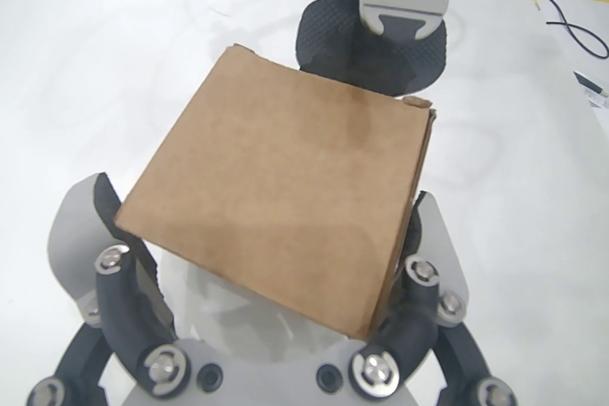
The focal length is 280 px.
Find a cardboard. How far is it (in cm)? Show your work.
Pixel: (312, 143)
Edge pixels: (175, 124), (405, 226)
Size in pixels = sqrt((405 - 175)^2 + (226 - 124)^2) = 252 px
Physical size ≈ 8.5 cm
Depth = focal length * physical size / size in pixels = 280 * 8.5 / 252 = 9.4 cm
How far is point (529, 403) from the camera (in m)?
0.122
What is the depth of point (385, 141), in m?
0.099
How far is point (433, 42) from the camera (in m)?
0.099
